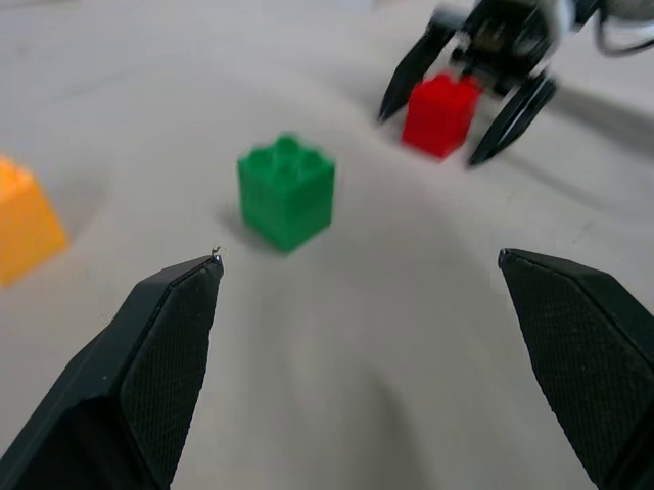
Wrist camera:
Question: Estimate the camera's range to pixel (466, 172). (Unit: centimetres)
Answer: About 24.2 cm.

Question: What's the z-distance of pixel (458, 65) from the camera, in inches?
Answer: About 11.2 in.

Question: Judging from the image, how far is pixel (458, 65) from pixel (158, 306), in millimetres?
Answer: About 284 mm.

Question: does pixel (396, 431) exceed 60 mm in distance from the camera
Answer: Yes.

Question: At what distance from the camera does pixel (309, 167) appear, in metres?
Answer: About 0.171 m.

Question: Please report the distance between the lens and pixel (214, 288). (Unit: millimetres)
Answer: About 98 mm.

